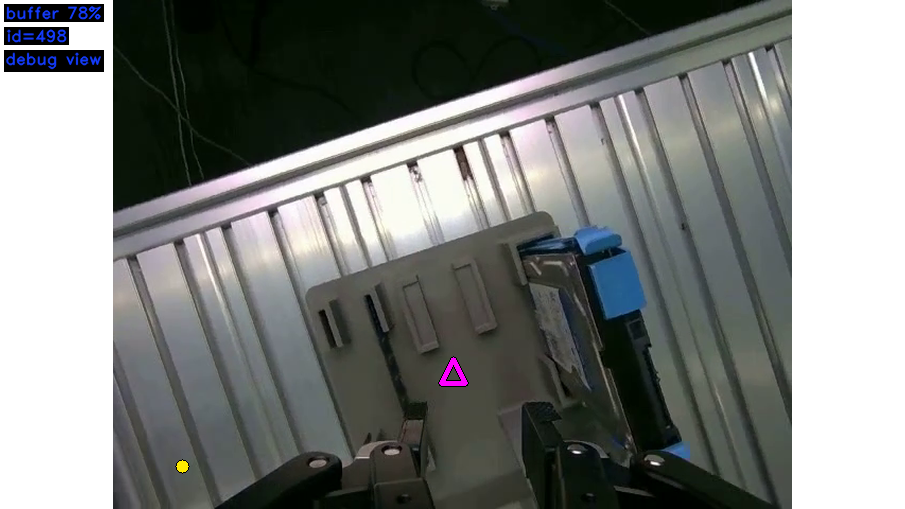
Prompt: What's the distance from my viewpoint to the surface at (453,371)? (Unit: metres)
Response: 0.331 m

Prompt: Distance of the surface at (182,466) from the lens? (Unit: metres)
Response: 0.333 m

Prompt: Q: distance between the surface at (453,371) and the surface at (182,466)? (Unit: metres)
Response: 0.230 m

